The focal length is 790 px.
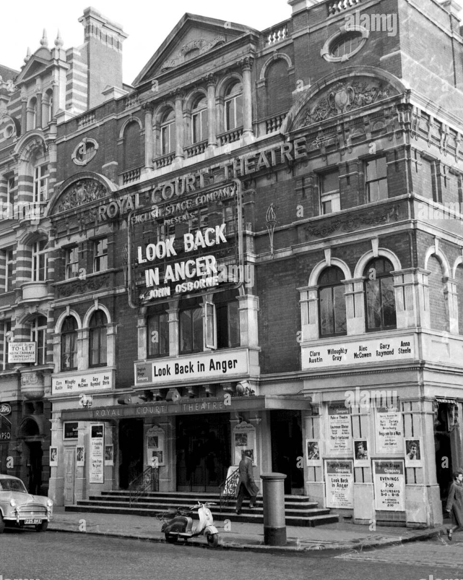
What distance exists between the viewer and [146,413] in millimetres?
25906

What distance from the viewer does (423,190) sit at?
918 inches

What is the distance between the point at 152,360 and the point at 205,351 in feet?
8.74

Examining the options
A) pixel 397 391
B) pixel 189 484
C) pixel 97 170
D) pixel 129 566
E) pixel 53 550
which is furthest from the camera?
pixel 97 170

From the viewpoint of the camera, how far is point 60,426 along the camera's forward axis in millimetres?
32202

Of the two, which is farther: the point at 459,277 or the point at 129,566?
the point at 459,277

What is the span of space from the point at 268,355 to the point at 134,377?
20.9ft

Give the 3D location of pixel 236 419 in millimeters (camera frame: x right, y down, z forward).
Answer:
(152, 4292, 25979)

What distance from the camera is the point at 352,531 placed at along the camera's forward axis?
67.9 feet

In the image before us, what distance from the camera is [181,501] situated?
25.9m

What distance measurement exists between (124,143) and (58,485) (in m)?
14.1

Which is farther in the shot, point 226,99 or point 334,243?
point 226,99

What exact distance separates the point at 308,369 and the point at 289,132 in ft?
25.5

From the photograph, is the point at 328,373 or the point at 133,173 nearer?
the point at 328,373

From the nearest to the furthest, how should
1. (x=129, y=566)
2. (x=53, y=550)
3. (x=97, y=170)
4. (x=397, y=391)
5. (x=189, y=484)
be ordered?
(x=129, y=566)
(x=53, y=550)
(x=397, y=391)
(x=189, y=484)
(x=97, y=170)

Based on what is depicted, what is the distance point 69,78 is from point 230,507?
22.3 meters

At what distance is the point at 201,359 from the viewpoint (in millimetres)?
26929

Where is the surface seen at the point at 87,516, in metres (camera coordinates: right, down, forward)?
(-4.86, 7.66, 26.43)

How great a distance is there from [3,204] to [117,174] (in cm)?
921

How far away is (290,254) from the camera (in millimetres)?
25426

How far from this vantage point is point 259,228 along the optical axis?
87.4 ft

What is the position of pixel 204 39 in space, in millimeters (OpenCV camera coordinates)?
(-1005, -9395, 29487)

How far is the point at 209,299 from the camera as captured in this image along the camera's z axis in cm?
2718
